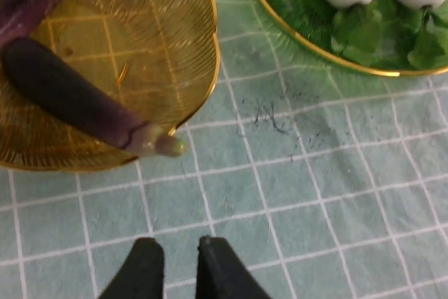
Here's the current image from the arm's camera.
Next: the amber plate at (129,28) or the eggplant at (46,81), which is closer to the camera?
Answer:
eggplant
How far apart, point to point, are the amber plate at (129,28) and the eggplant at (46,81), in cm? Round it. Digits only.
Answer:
12
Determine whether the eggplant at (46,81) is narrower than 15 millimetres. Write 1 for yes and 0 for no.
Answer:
0
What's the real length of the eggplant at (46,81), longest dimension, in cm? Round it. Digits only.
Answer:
14
